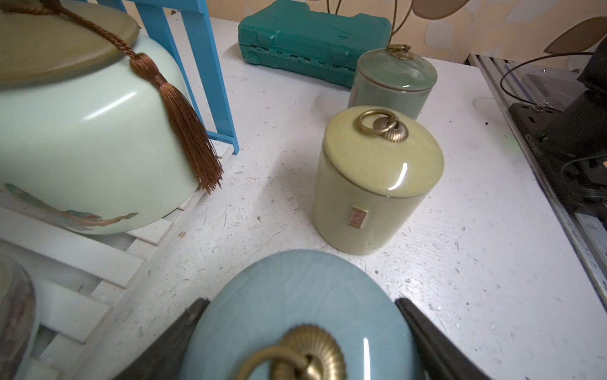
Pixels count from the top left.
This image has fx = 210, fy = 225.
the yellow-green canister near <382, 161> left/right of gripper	right
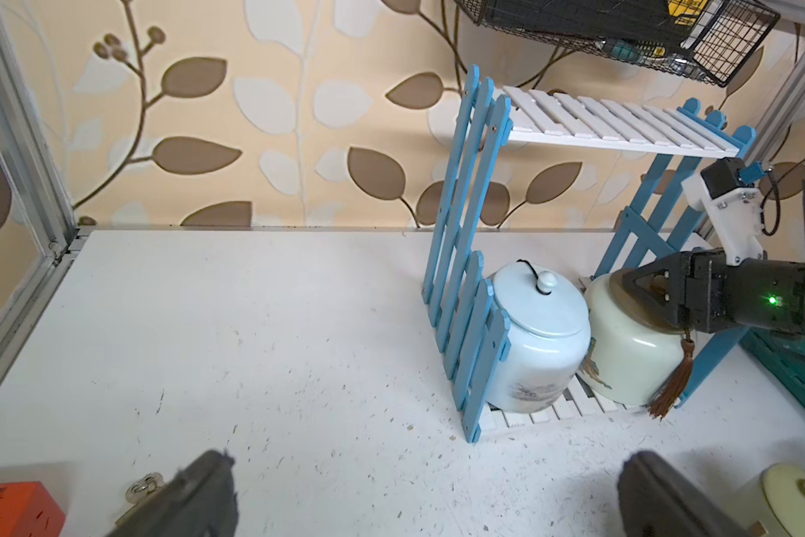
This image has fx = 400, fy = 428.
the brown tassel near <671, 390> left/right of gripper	right
